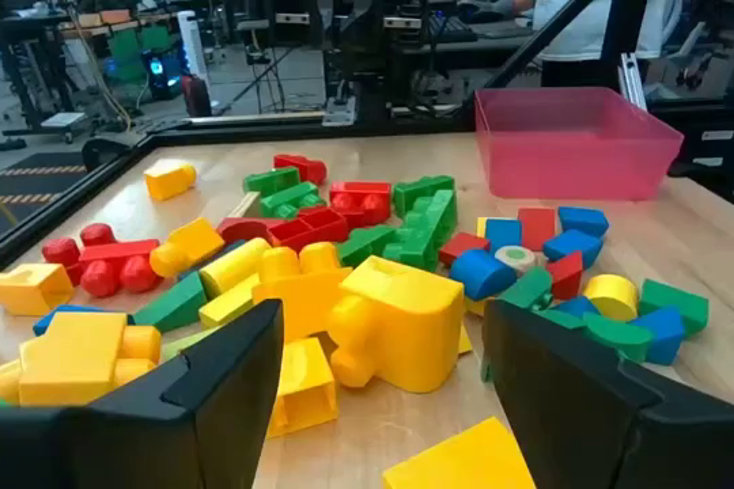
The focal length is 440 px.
Scanning the image right to left, which of the green block located at 169,313 or the red block located at 537,219 would the arm reach last? the green block
To put the red block located at 537,219 on the opposite side of the green block located at 169,313 in the camera's view, should it be moved right or left? left
